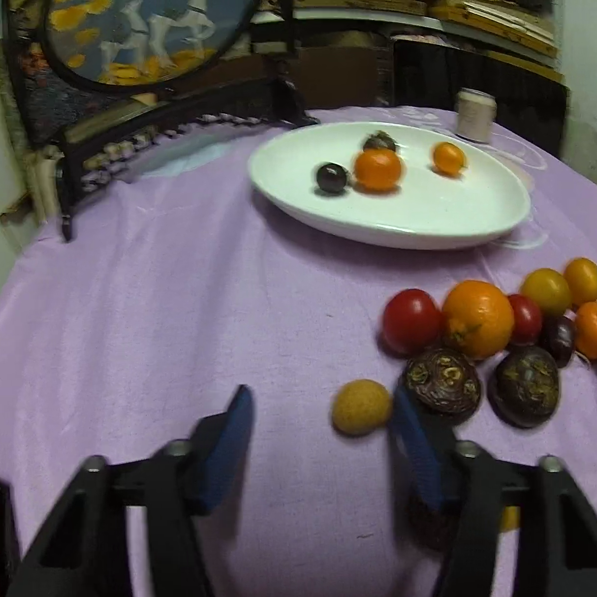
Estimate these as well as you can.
> Which of the two gets the smaller horizontal pixel coordinate, the small orange fruit at (479, 314) or the dark cherry at (331, 176)?
the dark cherry
> Moving from the small yellow round fruit at (364, 403) to the small orange fruit at (479, 314), does the horizontal pixel coordinate increase?
yes
> Does the right half of the photo contain more or less of the white plate at (435, 212) than the left half?
more
